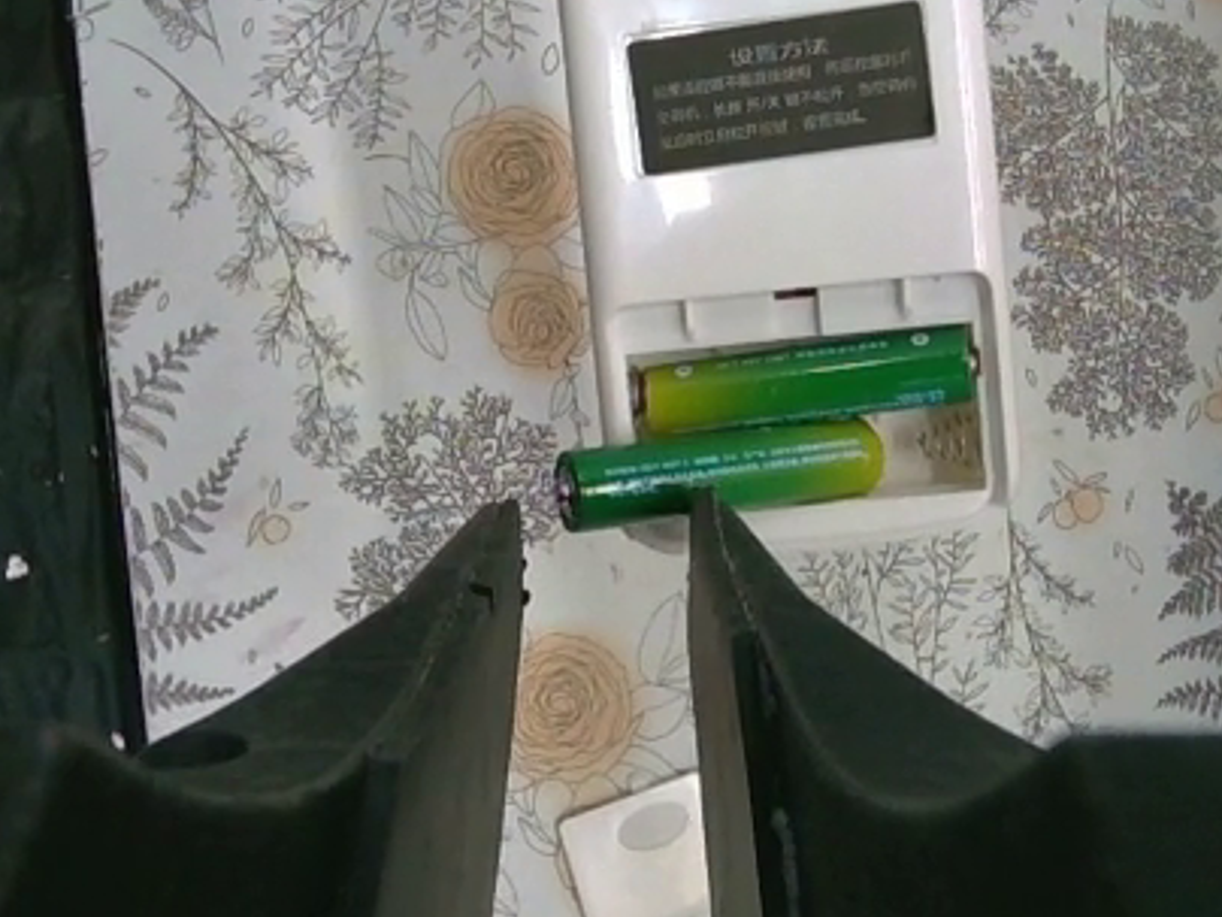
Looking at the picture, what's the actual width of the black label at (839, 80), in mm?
Somewhere near 16 millimeters.
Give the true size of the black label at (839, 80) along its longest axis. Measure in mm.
Maybe 36 millimeters.
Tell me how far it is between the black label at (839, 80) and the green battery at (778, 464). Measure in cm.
Roughly 4.9 centimeters in a straight line.
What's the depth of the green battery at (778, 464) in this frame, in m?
Estimated at 0.151 meters.
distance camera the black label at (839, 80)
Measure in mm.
Around 148 millimeters.
